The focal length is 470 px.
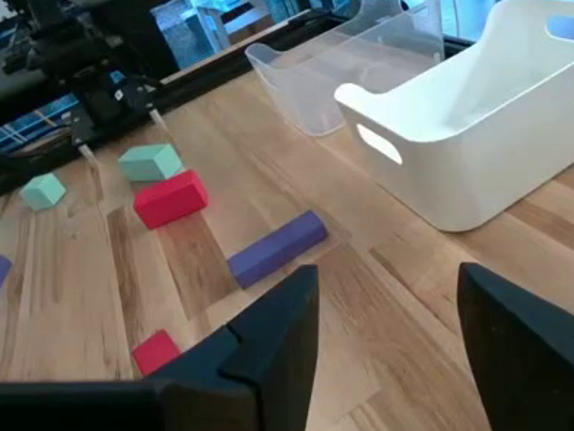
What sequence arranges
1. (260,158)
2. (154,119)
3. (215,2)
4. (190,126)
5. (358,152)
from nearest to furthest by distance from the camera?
1. (358,152)
2. (260,158)
3. (190,126)
4. (154,119)
5. (215,2)

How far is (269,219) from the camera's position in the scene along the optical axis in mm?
409

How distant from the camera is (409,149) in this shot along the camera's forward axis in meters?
0.278

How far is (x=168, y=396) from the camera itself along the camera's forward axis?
0.128ft

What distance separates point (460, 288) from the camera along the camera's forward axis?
9.9 centimetres

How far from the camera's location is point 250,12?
3.478 metres

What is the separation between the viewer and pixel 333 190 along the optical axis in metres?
0.407

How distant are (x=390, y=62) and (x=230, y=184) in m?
0.211

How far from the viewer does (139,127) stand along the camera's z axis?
0.713 metres

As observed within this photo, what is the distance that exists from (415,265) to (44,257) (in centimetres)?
38.5

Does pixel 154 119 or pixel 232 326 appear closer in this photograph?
pixel 232 326

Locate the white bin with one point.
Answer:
(516, 100)

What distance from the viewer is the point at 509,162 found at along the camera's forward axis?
0.937 ft

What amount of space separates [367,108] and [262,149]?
214mm

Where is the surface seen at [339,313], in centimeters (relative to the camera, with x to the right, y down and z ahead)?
(3.4, 6.2, 30.0)

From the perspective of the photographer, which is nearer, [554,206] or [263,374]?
[263,374]

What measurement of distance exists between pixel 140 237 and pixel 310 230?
0.625ft

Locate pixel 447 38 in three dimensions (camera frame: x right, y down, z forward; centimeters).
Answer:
(19.2, -21.1, 53.8)
